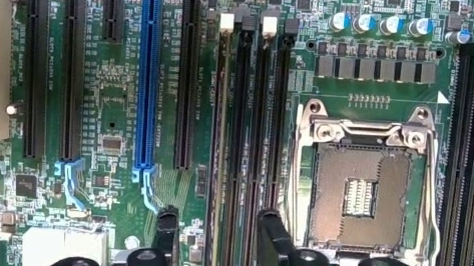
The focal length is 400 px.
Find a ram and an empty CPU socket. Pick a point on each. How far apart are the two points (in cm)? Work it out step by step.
Ram: at (218, 168), depth ≈ 21.1 cm
Empty CPU socket: at (364, 186), depth ≈ 20.9 cm
Gap across the image ≈ 7.8 cm
Depth gap = 21.1 - 20.9 = 0.2 cm
Straight-line distance = √(gap across the image² + depth gap²) = √(7.8² + 0.2²) = 7.8 cm
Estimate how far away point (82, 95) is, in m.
0.212
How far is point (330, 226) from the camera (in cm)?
21.1
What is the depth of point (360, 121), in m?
0.205
